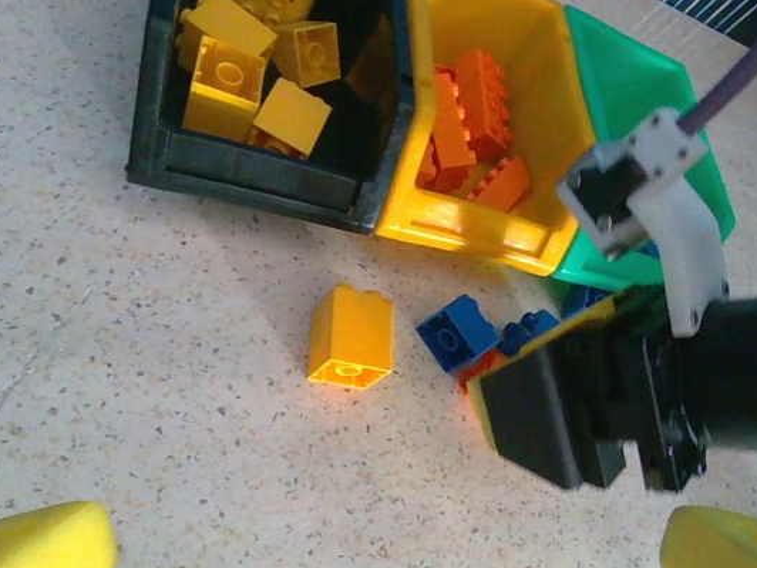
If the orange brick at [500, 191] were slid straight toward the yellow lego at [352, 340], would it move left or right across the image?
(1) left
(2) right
(1)
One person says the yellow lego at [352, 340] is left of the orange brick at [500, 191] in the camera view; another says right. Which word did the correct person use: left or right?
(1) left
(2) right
(1)
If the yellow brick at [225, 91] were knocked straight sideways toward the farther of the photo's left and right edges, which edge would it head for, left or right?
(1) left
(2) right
(2)
